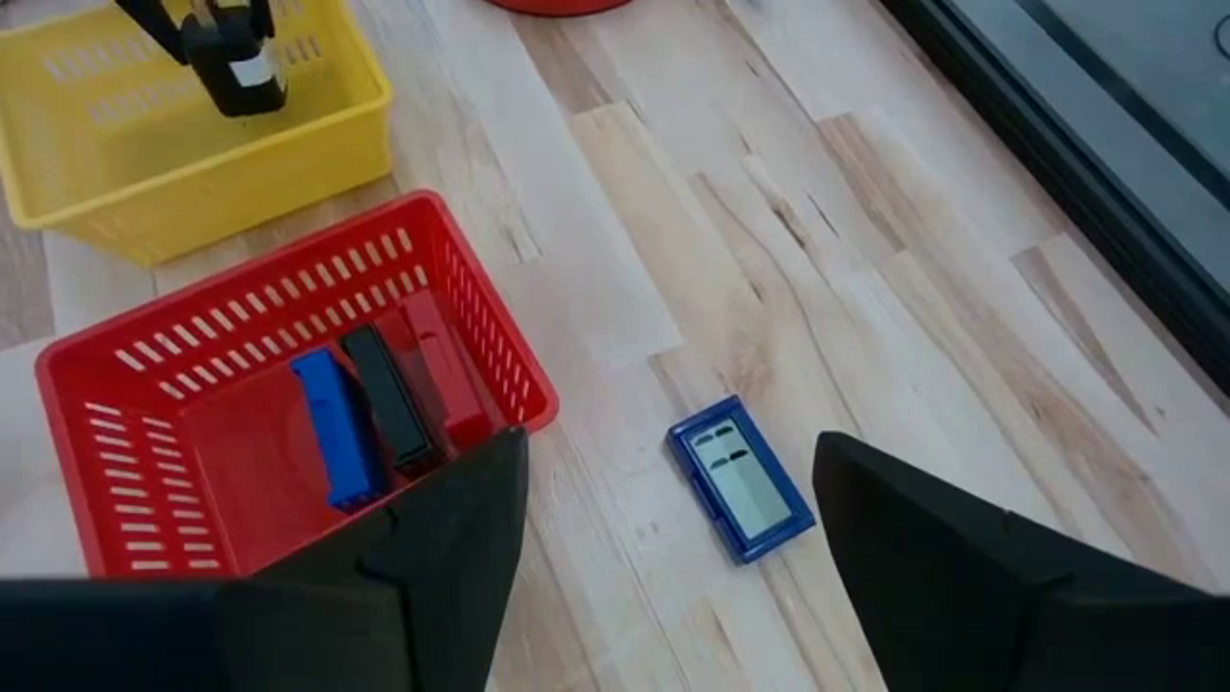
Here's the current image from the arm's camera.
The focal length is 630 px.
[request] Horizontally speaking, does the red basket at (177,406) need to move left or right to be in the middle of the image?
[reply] right
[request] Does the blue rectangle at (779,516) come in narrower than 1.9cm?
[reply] no
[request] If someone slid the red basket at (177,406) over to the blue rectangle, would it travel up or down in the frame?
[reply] down
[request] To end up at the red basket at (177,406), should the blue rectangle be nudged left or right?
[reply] left
